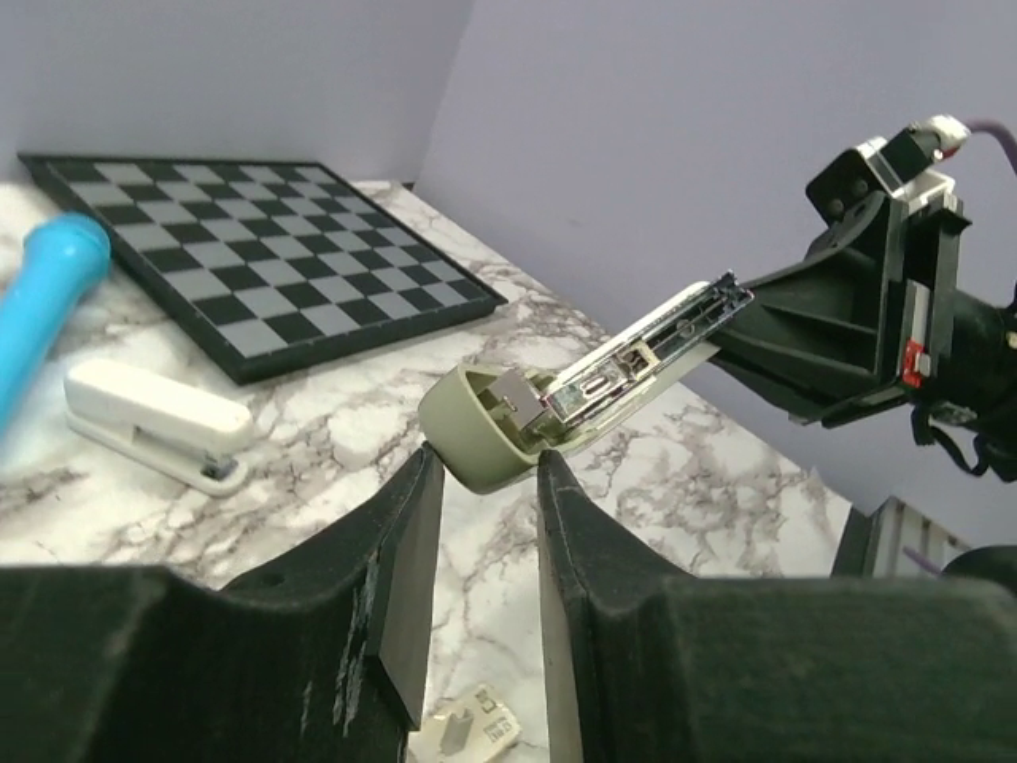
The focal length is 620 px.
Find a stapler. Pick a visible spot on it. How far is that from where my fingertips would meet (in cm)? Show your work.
Where the fingertips would meet: at (486, 467), depth ≈ 14.9 cm
Stapler: at (181, 429), depth ≈ 33.1 cm
Ahead = object depth − fingertip depth = 33.1 − 14.9 = 18.2 cm
Right of the fingertips ≈ -17.1 cm
Down from the fingertips ≈ 0.3 cm
Distance = √(ahead² + right² + down²) = √(18.2² + (-17.1)² + 0.3²) = 25.0 cm
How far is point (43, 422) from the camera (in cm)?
34.7
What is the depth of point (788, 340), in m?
0.262
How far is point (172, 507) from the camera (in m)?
0.338
